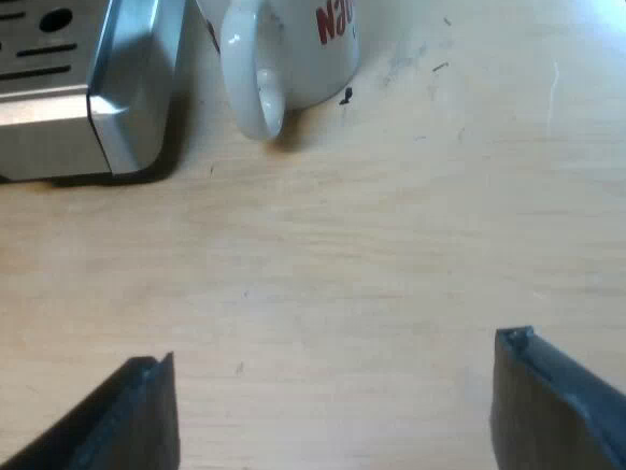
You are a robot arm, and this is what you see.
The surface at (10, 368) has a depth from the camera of thirty-two centimetres.
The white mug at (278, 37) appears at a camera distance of thirty-three centimetres.
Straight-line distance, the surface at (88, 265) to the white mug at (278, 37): fifteen centimetres.
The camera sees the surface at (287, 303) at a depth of thirty-one centimetres.
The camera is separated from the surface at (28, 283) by thirty-four centimetres.
